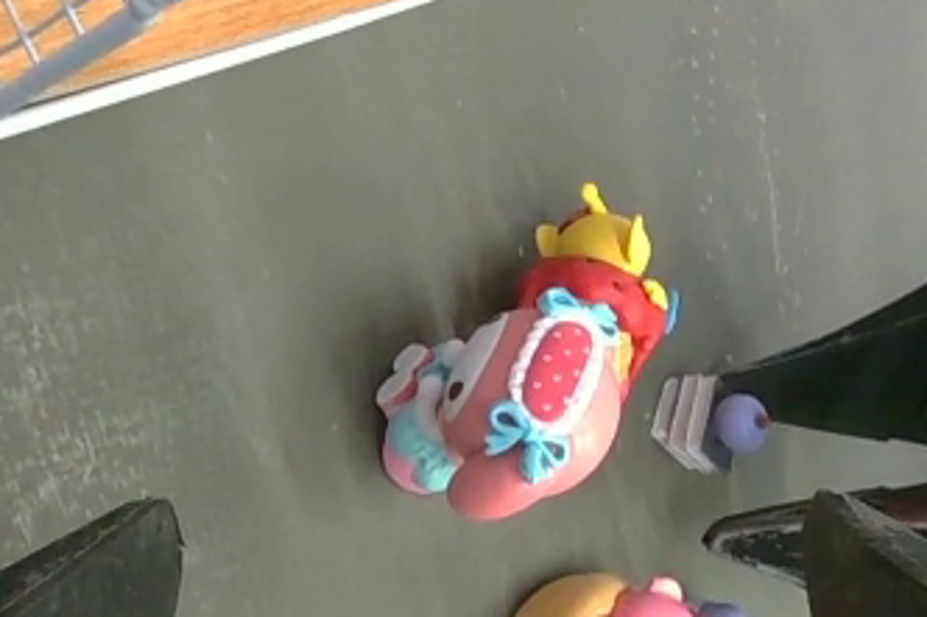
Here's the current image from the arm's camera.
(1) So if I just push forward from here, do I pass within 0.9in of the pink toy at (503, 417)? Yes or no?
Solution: No
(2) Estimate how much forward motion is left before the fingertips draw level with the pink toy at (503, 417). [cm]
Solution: ~5.6cm
